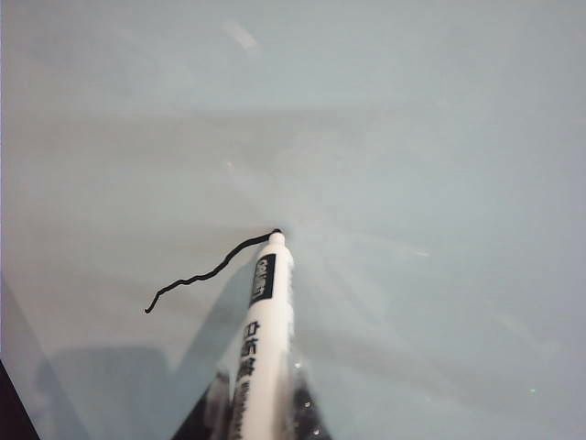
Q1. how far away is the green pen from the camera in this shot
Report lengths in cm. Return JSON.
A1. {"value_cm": null}

Q2. Distance, the spot at x=221, y=338 to the spot at x=170, y=176? Report lengths in cm. Return JSON.
A2. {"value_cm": 8.8}

Q3. Depth estimate for the spot at x=374, y=203, please. Report lengths in cm. Return JSON.
A3. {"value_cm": 17.7}

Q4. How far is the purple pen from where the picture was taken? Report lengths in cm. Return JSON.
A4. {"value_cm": null}

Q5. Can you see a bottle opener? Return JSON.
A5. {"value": false}

Q6. what is distance between the spot at x=317, y=255 and the pen at x=261, y=338
Report lengths in cm. Return JSON.
A6. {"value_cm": 8.5}

